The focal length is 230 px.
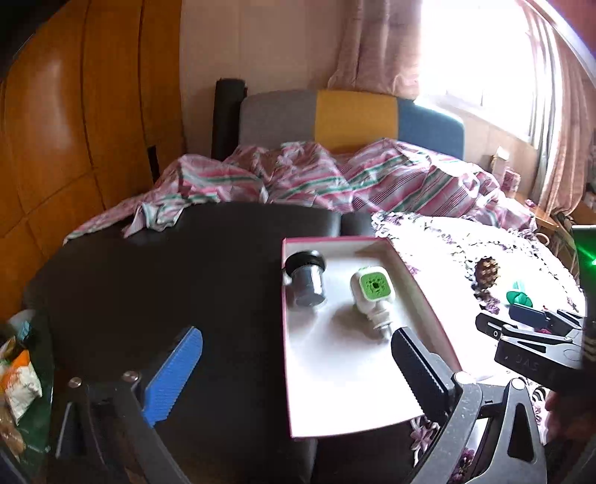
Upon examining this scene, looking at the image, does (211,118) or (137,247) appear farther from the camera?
(211,118)

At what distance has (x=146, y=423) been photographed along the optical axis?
1.65 inches

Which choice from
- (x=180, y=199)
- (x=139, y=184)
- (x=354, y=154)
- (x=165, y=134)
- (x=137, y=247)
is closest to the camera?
(x=137, y=247)

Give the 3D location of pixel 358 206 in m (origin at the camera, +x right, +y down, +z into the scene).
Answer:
(0.195, -0.169, 0.685)

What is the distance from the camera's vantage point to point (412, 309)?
0.291m

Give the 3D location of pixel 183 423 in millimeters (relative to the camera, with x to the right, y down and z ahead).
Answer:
(-120, 174, 175)

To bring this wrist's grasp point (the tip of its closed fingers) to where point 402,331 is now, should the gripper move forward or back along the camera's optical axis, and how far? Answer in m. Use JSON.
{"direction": "back", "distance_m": 0.033}

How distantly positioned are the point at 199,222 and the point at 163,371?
0.501 m

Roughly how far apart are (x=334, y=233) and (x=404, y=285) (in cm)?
19.7

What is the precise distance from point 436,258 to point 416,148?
24.44 inches

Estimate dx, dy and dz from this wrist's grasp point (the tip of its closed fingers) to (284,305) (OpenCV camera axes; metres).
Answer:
(-0.014, 0.018, 0.139)

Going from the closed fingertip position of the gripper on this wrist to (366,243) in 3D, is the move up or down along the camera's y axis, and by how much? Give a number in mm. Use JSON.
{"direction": "up", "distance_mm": 64}

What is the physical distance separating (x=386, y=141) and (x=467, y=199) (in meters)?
0.400

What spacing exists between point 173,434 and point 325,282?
291 mm

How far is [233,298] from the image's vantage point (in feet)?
1.067

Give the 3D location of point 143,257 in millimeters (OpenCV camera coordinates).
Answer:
(-320, -6, 406)

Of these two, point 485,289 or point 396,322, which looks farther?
point 485,289

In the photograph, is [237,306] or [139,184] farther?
[139,184]

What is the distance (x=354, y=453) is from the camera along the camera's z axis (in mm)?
158

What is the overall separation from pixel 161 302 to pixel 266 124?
0.947m

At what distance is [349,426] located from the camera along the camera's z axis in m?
0.176

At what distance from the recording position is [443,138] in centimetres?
80.5

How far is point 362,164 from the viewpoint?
0.742 metres

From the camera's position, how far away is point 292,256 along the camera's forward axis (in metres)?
0.313

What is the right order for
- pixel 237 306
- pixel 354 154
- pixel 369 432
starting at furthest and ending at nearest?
pixel 354 154
pixel 237 306
pixel 369 432

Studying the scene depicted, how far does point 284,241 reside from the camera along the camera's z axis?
14.77 inches

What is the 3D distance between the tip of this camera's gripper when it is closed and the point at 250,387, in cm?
14.6
